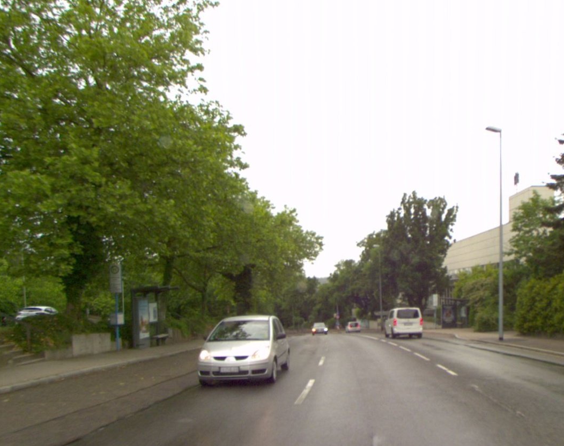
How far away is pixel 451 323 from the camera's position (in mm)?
44020

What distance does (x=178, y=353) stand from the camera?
21627mm

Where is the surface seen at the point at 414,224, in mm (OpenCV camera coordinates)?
(15397, 116, 55035)

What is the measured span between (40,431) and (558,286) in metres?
20.7

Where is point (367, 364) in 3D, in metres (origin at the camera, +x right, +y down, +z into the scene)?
(2.59, 4.18, 13.87)

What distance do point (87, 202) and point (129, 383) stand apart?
6.30 metres

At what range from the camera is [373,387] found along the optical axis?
9837mm

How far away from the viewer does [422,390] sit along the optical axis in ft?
29.3

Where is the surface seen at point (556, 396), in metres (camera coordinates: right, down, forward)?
(5.01, 3.10, 7.84)

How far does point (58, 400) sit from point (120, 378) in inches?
125

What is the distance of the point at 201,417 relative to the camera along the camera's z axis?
7864 mm

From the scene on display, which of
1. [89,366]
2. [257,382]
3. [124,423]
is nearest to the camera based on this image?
[124,423]

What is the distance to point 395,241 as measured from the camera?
54.2 m

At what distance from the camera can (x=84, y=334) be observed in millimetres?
18915

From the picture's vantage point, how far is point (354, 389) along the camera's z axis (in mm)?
9851

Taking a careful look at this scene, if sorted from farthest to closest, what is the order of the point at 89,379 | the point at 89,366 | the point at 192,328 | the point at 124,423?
1. the point at 192,328
2. the point at 89,366
3. the point at 89,379
4. the point at 124,423

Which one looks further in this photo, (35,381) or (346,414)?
(35,381)

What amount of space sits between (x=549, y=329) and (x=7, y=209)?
21451 mm

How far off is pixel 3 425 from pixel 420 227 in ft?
176

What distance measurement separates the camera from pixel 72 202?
1596 centimetres

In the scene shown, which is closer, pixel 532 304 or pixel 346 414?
pixel 346 414

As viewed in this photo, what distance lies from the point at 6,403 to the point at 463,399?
8.82m

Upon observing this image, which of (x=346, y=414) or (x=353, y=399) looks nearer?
(x=346, y=414)
